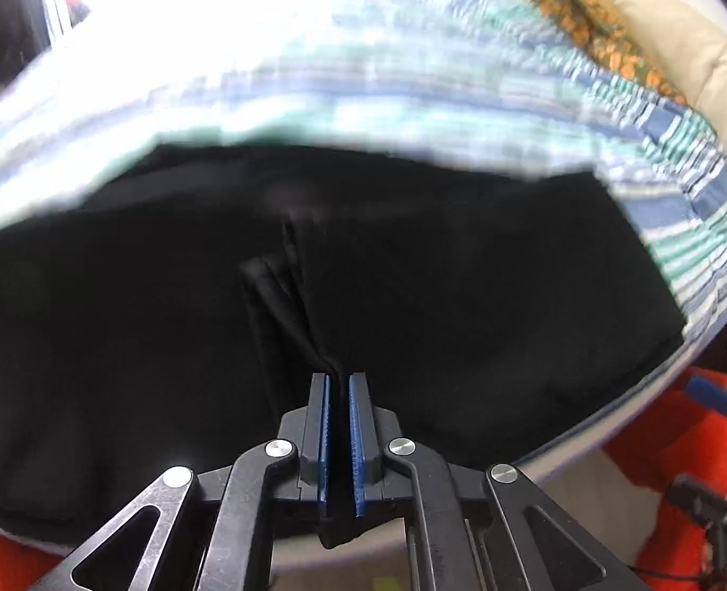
[INFO] range to point [529, 380]: 172 millimetres
[INFO] point [199, 243] z-depth: 193 millimetres
[INFO] distance from camera to point [318, 306]: 170 millimetres
[INFO] point [141, 108] z distance from camera: 262 millimetres
[INFO] point [165, 367] camera depth: 152 millimetres
[INFO] depth to point [150, 292]: 172 millimetres
